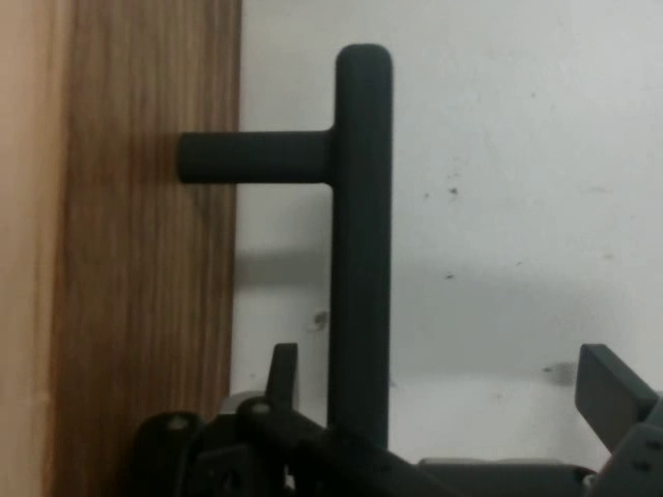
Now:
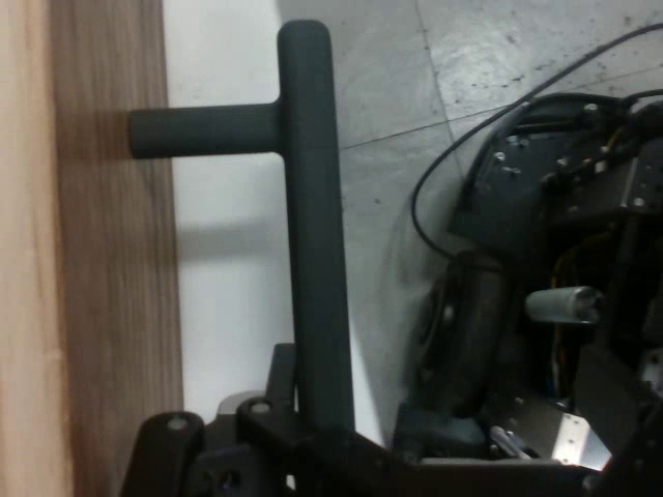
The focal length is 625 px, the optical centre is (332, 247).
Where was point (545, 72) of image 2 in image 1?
out of view
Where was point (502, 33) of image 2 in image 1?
out of view
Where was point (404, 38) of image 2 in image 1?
out of view
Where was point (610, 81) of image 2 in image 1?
out of view
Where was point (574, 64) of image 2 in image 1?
out of view
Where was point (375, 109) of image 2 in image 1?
out of view
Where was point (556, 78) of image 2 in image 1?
out of view
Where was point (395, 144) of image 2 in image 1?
out of view
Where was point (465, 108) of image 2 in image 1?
out of view
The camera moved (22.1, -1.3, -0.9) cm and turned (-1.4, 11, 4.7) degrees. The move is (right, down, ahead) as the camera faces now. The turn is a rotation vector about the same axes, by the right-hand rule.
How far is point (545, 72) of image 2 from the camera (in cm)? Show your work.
In image 1: out of view, so can't triangulate
Estimated depth ≈ 74.8 cm
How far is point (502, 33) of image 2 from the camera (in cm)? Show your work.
In image 1: out of view, so can't triangulate
Estimated depth ≈ 75.0 cm
